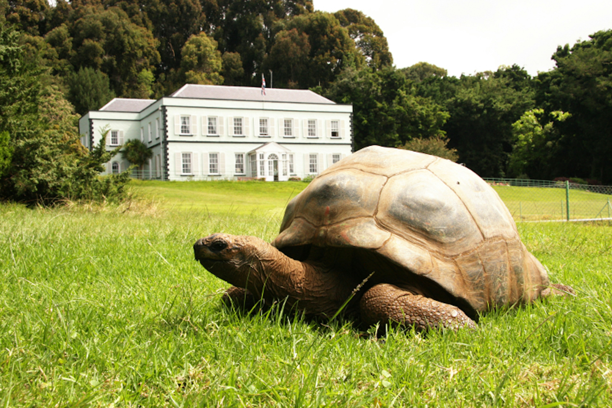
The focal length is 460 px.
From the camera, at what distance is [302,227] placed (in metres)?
2.71

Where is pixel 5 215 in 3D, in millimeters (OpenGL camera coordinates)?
(-4816, -188, -7359)

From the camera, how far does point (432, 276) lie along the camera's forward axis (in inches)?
93.6

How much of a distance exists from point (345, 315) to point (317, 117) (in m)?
40.5

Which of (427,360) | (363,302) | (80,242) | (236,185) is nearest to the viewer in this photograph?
(427,360)

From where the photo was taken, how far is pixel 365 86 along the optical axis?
155 feet

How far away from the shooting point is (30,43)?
45.8 m

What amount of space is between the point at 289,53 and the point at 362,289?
5843 cm

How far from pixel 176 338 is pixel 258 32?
67.9 metres

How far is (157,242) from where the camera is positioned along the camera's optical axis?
5.38m

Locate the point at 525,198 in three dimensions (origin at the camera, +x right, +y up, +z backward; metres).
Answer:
(11.40, 0.29, -23.81)

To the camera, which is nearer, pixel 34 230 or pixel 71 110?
pixel 34 230

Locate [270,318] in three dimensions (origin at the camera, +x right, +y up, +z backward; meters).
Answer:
(-0.20, -0.63, -2.55)

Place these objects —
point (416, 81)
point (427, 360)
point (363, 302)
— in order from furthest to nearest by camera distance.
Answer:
point (416, 81), point (363, 302), point (427, 360)

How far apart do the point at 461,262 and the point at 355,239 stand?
0.63 metres

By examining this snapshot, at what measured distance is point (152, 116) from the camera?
38.9 m

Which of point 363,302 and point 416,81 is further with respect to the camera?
point 416,81

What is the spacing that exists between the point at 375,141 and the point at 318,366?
4569 cm

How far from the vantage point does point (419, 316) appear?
235cm

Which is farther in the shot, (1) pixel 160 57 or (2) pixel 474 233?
(1) pixel 160 57

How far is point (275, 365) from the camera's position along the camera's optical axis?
1844mm

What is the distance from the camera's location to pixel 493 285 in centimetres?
266

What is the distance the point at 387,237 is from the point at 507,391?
0.95 meters
